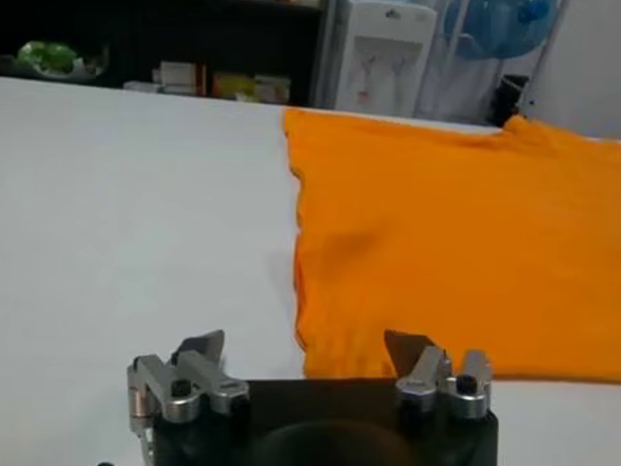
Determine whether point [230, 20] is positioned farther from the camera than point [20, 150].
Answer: Yes.
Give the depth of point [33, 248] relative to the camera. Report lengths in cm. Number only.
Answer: 28.9
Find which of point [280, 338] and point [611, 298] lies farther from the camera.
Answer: point [611, 298]
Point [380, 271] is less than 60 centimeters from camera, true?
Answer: Yes.
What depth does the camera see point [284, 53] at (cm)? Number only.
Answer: 179.5
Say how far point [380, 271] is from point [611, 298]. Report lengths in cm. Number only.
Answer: 17.0
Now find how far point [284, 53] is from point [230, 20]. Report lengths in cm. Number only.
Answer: 24.9
